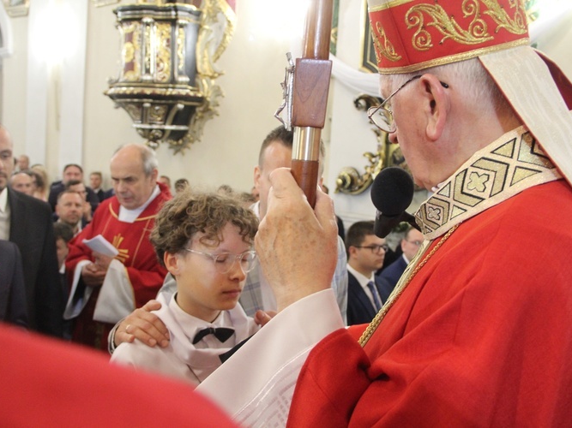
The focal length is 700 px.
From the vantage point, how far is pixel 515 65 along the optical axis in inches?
54.7

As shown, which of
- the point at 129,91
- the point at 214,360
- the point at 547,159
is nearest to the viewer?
the point at 547,159

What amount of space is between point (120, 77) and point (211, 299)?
7.29 m

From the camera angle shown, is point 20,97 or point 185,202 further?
point 20,97

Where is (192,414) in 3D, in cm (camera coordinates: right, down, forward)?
(-5, 11, 40)

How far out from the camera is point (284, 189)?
1.48 meters

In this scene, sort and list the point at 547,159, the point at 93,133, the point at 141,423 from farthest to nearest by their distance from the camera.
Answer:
the point at 93,133 > the point at 547,159 > the point at 141,423

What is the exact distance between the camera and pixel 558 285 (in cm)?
115

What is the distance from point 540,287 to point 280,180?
1.92 ft

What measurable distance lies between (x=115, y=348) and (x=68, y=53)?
9.88 metres

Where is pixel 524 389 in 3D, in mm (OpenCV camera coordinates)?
(386, 286, 1127)

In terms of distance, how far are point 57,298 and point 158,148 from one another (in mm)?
6410

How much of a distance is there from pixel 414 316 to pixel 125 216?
3.56 m

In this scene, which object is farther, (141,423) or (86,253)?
(86,253)

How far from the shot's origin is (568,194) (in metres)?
1.29

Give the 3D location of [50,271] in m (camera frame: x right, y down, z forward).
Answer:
(-1.24, 0.30, 3.68)

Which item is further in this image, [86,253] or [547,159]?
[86,253]

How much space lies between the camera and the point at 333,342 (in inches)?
52.2

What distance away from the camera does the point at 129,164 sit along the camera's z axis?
179 inches

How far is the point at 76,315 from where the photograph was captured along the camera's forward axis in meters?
4.12

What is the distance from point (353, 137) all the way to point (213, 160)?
2.76 m

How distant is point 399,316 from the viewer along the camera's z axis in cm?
136

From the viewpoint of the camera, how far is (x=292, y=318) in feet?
4.61
